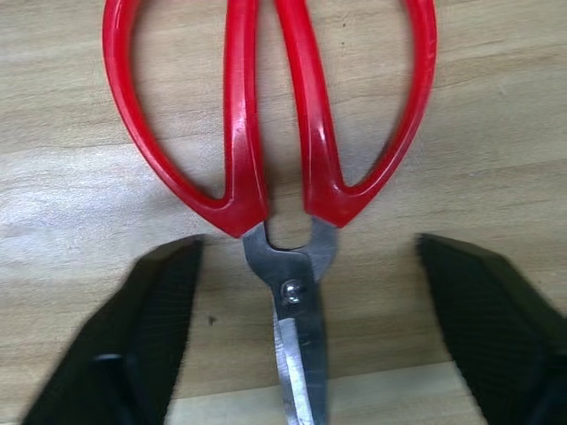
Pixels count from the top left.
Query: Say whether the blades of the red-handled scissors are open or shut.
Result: Shut
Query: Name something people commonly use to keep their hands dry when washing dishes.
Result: Rubber gloves
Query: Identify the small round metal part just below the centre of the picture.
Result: It is the pivot that joins the two halves of the scissors.
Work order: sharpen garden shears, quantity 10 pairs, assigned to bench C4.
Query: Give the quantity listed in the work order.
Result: 10 pairs
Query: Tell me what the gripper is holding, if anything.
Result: Nothing
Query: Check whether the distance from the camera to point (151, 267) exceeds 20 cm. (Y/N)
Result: N
